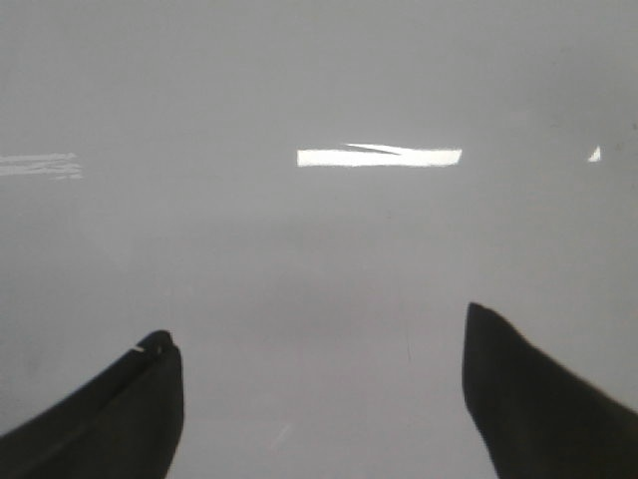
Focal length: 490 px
The distance separating the surface at <195, 319> and the surface at <613, 297> is roughly 34 centimetres.
From the camera's viewpoint, the farther of the surface at <195, 319> and the surface at <513, 346> is the surface at <195, 319>.
The straight-line distance between the surface at <370, 294> and the surface at <513, 346> is 31 centimetres.
Looking through the camera, the surface at <370, 294> is about 40 centimetres away.
The 3D distance between the surface at <416, 46> and the surface at <304, 66> comes to 9 centimetres.
